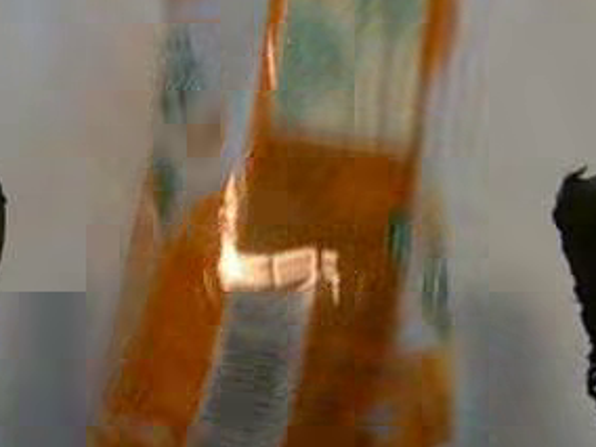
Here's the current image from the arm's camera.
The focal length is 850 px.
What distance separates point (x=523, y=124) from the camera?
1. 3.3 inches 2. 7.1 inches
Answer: 2. 7.1 inches
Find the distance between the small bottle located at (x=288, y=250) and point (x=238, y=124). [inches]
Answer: 0.9 inches
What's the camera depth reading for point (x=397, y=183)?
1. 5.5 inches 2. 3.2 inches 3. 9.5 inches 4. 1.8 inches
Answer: 1. 5.5 inches
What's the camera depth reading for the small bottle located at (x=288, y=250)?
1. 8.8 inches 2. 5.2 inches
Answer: 2. 5.2 inches
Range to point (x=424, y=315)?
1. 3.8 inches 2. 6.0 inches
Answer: 2. 6.0 inches
